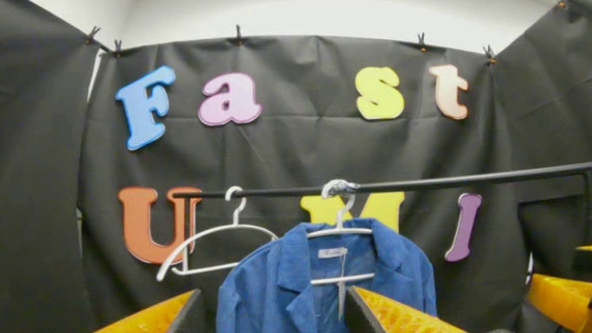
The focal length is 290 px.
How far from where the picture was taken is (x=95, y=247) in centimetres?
78.6

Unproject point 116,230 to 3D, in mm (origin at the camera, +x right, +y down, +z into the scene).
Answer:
(-611, 247, 806)

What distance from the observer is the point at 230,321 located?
369mm

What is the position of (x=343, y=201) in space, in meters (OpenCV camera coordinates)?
(0.149, 0.122, 0.869)

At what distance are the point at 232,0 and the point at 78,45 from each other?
1095mm

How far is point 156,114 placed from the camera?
35.60 inches

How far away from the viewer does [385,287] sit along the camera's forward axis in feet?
1.324

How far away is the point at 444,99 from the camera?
0.906 meters

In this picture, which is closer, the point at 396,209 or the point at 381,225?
the point at 381,225

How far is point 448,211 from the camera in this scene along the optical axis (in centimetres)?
84.3

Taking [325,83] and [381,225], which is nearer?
[381,225]

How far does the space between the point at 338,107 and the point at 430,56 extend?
18.56 inches

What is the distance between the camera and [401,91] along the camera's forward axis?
96.2cm

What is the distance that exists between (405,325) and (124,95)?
112.8cm

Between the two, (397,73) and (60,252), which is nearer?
(60,252)

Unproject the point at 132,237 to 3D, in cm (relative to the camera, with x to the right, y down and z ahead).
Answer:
(-54.4, 27.1, 81.3)

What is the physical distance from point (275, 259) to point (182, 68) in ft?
2.917

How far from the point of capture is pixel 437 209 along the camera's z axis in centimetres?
86.1

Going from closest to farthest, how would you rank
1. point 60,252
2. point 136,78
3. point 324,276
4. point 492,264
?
1. point 324,276
2. point 60,252
3. point 492,264
4. point 136,78

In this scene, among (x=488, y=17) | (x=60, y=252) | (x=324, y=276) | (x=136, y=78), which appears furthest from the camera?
(x=488, y=17)

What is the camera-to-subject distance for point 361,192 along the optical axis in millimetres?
434

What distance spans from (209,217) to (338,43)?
85.8cm

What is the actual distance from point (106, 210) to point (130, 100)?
18.16 inches
